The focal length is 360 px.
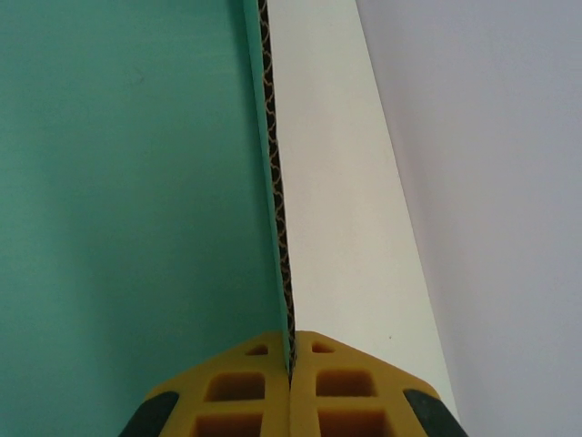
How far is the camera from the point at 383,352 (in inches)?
12.36

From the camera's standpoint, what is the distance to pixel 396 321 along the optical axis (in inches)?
13.50

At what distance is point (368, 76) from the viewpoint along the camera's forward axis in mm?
381

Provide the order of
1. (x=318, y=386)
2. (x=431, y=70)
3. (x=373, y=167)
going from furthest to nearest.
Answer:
(x=431, y=70) → (x=373, y=167) → (x=318, y=386)

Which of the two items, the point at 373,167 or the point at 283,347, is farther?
the point at 373,167

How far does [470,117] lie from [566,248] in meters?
0.17

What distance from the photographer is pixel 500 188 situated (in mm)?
402

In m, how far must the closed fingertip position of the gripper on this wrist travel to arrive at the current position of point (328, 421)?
0.04

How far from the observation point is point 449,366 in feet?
1.50

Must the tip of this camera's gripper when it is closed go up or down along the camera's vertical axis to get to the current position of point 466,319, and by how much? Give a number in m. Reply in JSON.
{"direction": "down", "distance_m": 0.091}

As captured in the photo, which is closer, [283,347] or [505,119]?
[283,347]

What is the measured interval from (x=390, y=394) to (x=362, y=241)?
0.845 feet

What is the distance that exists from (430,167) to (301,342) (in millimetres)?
412

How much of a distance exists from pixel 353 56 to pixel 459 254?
266 mm

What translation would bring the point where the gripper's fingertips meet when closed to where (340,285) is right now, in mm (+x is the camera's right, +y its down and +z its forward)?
(36, 17, 184)

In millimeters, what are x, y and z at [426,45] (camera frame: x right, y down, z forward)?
(162, -210, 429)

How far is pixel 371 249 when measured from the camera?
0.33m

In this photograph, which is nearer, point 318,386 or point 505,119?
point 318,386

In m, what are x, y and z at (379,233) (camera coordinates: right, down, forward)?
(0.084, 0.015, 0.344)

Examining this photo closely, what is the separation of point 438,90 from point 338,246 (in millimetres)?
267

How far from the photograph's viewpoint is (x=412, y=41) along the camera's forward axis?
17.23 inches

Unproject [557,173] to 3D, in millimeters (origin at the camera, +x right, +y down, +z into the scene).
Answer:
(277, -47, 367)

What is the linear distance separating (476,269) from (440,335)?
0.328ft

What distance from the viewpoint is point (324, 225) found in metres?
0.27

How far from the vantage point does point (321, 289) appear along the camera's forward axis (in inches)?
10.15

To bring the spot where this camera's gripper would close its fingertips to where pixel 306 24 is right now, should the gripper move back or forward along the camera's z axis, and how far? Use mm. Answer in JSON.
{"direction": "forward", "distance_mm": 204}

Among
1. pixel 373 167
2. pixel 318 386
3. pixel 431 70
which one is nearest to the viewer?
pixel 318 386
